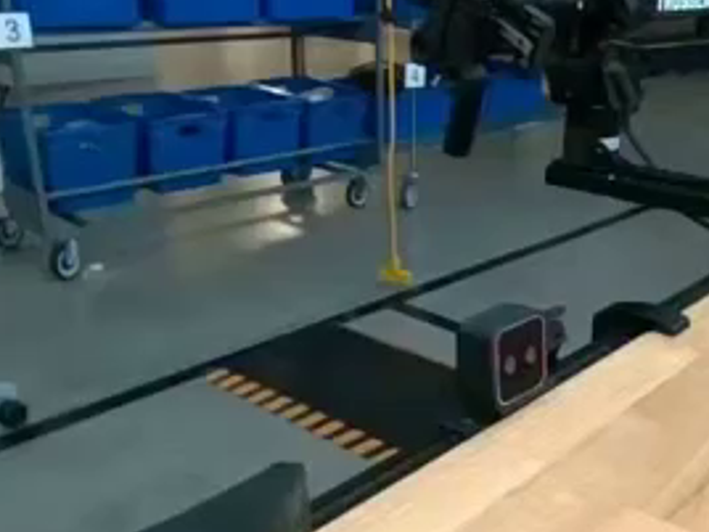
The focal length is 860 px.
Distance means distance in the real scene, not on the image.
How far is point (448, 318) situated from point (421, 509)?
8.291 feet

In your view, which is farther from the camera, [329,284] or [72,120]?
[72,120]

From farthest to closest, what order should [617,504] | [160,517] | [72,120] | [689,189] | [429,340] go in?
[72,120], [429,340], [160,517], [689,189], [617,504]

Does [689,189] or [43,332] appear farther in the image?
[43,332]

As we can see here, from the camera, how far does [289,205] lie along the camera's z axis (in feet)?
13.662

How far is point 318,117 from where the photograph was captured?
382.2 cm

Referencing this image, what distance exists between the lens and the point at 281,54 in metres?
4.428

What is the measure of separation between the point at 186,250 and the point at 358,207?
0.921 metres

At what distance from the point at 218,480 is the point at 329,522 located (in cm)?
169.9

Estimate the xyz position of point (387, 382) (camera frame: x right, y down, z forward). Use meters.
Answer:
(0.101, 0.337, 2.454)

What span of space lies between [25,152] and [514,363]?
10.321 ft

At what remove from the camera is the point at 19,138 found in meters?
3.298

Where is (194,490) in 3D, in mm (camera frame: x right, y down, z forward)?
(-353, 510, 1959)

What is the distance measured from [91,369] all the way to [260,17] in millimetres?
1825

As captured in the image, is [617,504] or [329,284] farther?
[329,284]

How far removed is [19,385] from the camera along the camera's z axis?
8.134ft

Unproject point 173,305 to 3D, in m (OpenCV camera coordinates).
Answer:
(-0.595, 0.142, 3.005)

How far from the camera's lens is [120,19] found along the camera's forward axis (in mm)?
3424

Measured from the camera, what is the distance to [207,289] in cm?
316.3

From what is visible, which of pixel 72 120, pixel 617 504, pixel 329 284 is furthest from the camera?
pixel 72 120

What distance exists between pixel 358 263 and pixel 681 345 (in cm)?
287.1

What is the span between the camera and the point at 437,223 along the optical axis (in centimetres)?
388.0

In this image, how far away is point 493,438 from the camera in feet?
1.422
